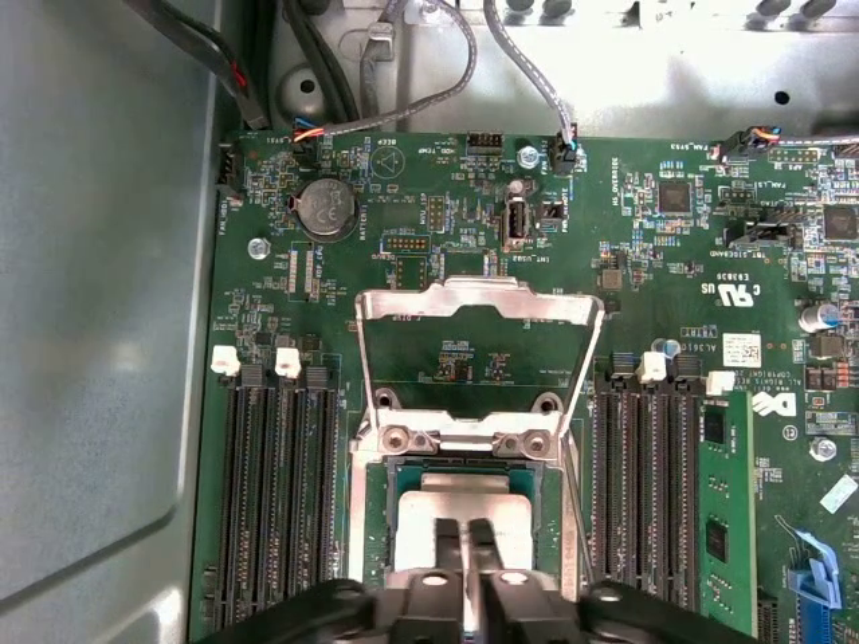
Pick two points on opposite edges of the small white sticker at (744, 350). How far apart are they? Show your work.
Physical size ≈ 1.3 cm
Opposite edges: (724, 350), (760, 350)
Size in the image = 760 - 724 = 36 px
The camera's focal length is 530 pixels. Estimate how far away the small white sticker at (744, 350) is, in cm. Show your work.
Depth = focal length · physical size / size in the image = 530 · 1.3 / 36 = 19.1 cm
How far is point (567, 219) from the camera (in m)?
0.187
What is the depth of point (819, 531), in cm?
17.6
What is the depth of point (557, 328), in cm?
18.3
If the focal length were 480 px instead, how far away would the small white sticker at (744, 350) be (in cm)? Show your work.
Depth = focal length · physical size / size in the image = 480 · 1.3 / 36 = 17.3 cm
